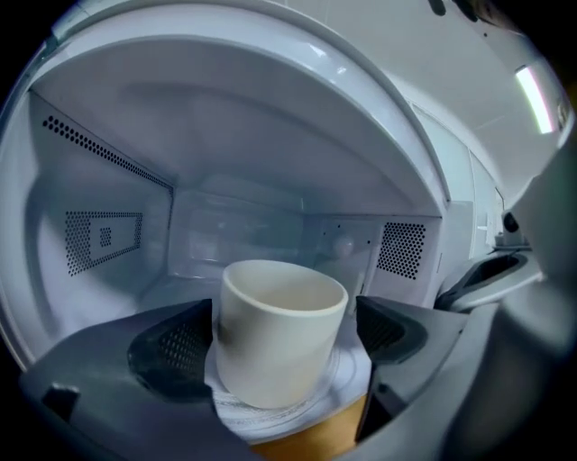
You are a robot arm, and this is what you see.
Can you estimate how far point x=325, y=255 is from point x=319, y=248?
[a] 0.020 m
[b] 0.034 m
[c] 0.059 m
[a] 0.020 m
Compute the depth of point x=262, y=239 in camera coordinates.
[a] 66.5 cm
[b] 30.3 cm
[b] 30.3 cm
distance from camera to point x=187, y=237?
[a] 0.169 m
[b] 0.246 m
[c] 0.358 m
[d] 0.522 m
[b] 0.246 m
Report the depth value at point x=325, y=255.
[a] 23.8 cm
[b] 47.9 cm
[a] 23.8 cm
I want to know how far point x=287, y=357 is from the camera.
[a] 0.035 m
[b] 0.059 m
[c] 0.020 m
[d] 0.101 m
[b] 0.059 m
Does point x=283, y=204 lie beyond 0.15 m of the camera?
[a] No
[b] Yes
[b] Yes
